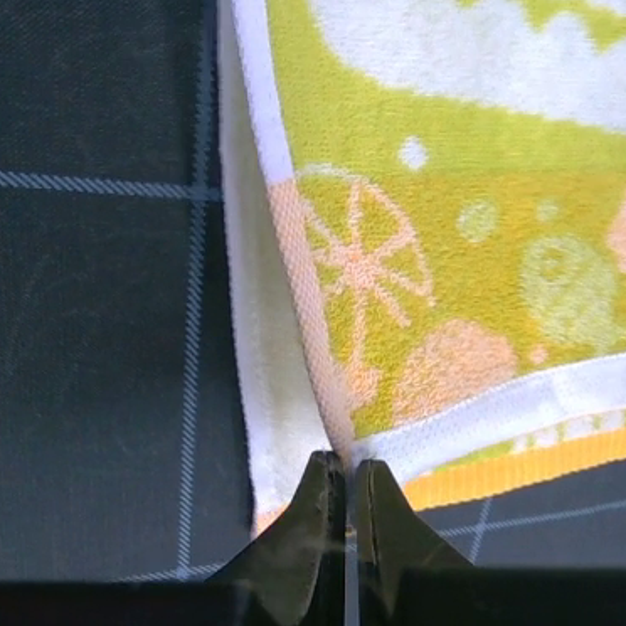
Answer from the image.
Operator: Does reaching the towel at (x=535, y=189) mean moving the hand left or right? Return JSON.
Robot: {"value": "right"}
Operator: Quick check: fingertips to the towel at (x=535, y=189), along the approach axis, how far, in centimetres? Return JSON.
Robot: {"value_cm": 7.3}
